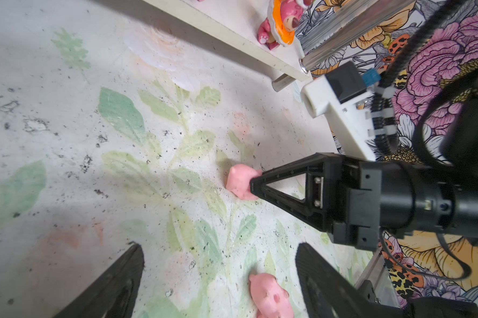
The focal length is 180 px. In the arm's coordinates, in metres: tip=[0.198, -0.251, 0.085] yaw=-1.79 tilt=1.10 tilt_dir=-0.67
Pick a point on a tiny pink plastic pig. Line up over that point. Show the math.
Tiny pink plastic pig: at (269, 296)
Spot straight below the gripper: (159, 255)
Error right in the picture ≈ 0.106 m
Error up in the picture ≈ -0.035 m
Picture right, in the arm's axes = (cos(yaw), sin(yaw)) = (cos(-1.79), sin(-1.79)) = (-0.217, -0.976)
Picture up, in the arm's axes = (-sin(yaw), cos(yaw)) = (0.976, -0.217)
Move = error right · picture right + error up · picture up = 0.106 · (-0.217, -0.976) + (-0.035) · (0.976, -0.217) = (-0.057, -0.096) m
Goal = tip + move = (0.198, -0.251) + (-0.057, -0.096) = (0.141, -0.347) m
Length of the move = √((-0.057)² + (-0.096)²) = 0.112 m
Lined up to begin with (within 0.02 m)? 0.112 ≥ 0.02, so no
